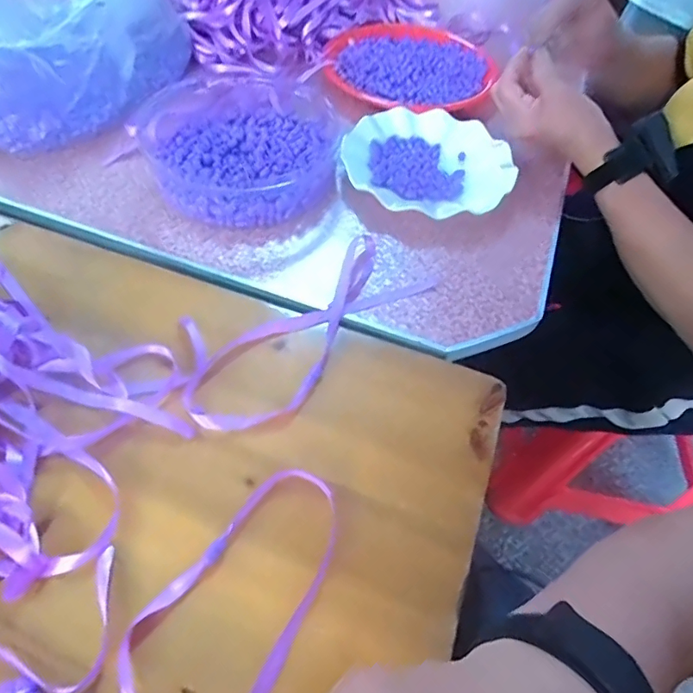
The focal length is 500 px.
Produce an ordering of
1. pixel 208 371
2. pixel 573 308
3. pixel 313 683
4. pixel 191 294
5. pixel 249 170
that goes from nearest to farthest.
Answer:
pixel 313 683
pixel 208 371
pixel 191 294
pixel 249 170
pixel 573 308

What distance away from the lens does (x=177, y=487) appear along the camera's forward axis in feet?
1.088

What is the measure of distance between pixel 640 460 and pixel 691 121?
838 millimetres

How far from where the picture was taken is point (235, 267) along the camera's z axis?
456 millimetres

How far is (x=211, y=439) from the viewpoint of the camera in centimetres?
35.0

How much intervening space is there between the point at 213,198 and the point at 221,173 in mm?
39

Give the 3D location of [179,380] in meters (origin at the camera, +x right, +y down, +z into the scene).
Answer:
(-0.126, 0.026, 0.374)

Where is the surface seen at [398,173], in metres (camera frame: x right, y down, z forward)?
(0.056, -0.187, 0.537)

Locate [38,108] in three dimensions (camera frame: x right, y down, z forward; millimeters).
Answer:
(-319, -247, 513)

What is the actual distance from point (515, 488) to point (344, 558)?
0.883 metres

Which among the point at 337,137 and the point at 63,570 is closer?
the point at 63,570

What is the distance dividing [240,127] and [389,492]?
0.439 meters

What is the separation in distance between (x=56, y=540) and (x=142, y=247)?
0.864 ft

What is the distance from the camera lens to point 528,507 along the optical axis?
1.088 m

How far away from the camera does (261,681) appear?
0.266 meters

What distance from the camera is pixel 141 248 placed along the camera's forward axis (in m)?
0.461

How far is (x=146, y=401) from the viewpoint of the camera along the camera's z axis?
1.186 ft

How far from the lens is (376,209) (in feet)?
1.700

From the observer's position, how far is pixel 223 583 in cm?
29.5

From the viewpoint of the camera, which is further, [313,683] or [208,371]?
[208,371]

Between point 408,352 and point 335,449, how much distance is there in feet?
0.350

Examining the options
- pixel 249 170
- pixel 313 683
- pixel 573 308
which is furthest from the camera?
pixel 573 308

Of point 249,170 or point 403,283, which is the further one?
point 249,170
